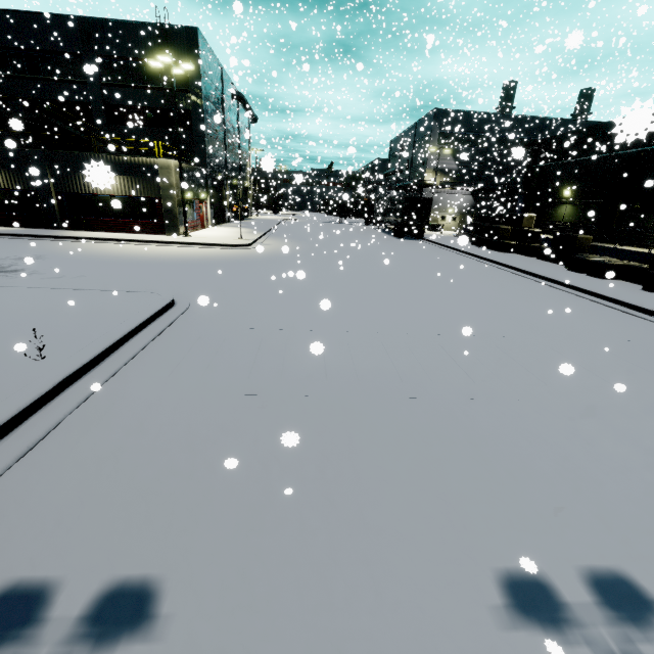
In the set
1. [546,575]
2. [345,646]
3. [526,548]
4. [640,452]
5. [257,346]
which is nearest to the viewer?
[345,646]

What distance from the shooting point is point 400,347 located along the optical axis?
24.7 feet

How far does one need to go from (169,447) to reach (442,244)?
91.9 feet

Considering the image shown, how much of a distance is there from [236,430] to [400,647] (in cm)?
292

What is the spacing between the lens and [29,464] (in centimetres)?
379

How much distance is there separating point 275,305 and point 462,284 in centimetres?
878

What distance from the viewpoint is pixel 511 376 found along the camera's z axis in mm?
6504

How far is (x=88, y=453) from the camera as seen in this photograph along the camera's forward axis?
13.1 ft

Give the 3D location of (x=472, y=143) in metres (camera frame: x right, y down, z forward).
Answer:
(19.68, -24.79, 44.19)

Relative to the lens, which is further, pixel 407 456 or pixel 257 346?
pixel 257 346

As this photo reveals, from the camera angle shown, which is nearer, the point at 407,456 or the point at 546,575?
the point at 546,575

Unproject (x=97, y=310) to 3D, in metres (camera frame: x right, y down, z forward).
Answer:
(-5.61, -0.41, 8.00)

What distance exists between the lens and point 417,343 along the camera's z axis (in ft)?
25.7

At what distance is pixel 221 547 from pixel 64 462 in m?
2.30

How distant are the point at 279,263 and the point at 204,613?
50.4 ft

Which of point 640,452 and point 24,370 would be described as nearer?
point 640,452

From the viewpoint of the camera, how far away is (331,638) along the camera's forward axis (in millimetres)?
2438

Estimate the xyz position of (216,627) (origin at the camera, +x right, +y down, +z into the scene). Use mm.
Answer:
(-830, 2254, 2449)

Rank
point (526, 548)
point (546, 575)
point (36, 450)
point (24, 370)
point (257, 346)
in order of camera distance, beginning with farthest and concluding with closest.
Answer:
point (257, 346) > point (24, 370) > point (36, 450) > point (526, 548) > point (546, 575)

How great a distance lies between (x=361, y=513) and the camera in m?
3.43

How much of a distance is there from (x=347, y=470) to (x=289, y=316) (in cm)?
573

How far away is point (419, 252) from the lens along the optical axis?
2377 centimetres

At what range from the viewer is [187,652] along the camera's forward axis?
7.58 ft
